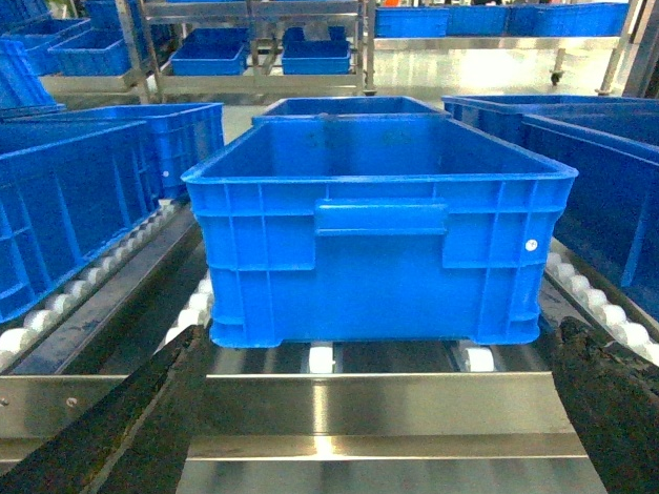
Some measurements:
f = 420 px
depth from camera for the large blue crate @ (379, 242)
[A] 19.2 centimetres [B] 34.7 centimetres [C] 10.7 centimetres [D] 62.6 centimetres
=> B
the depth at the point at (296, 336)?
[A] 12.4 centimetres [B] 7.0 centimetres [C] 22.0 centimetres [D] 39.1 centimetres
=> D
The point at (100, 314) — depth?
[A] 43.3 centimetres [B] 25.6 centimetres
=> A
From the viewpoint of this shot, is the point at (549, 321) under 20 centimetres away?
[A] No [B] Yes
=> A
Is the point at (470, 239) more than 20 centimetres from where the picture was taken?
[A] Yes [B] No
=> A
